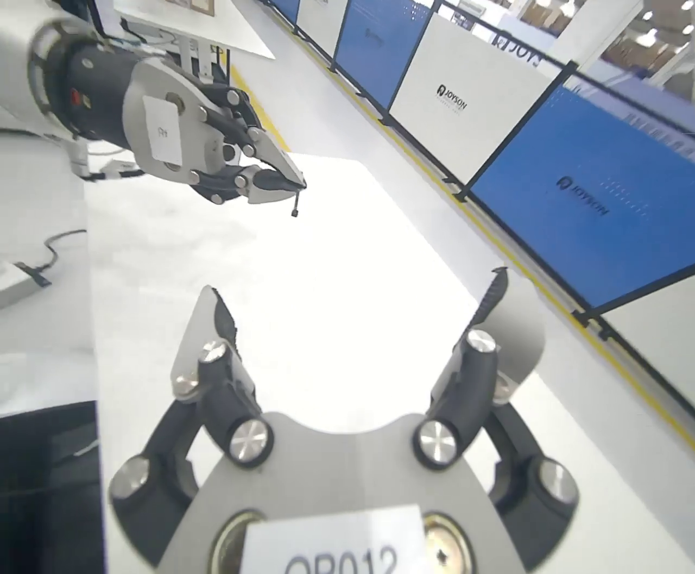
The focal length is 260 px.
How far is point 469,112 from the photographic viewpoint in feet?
7.413

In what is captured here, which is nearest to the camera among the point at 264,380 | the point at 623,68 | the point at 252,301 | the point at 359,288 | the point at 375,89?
the point at 264,380

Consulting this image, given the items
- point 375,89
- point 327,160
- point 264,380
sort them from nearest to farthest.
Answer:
point 264,380 → point 327,160 → point 375,89

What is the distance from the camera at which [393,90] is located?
9.234ft

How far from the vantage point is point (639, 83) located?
5.357ft

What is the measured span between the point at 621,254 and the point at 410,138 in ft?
7.031

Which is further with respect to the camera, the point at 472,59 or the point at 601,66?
the point at 472,59

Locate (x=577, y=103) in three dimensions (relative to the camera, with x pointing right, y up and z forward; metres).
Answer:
(1.561, 1.174, 1.707)

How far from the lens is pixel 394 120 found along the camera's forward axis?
290.9 centimetres

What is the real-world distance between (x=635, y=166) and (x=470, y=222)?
99.9 centimetres

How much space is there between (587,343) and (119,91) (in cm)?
238.7

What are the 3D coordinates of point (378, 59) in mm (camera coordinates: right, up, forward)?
(307, 2487, 2864)

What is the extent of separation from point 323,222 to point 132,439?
1.302ft

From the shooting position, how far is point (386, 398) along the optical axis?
0.325m

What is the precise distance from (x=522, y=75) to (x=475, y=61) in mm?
454

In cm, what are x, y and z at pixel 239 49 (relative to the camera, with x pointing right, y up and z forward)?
(-52.5, 103.0, 112.2)

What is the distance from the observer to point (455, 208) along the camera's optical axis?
2.259 meters

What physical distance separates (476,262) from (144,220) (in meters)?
1.957

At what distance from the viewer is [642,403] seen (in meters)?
1.474

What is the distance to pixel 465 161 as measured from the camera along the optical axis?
2.394m

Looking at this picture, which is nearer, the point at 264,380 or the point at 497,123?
the point at 264,380

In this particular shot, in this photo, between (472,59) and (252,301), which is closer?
(252,301)

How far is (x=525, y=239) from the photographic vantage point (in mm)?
2142
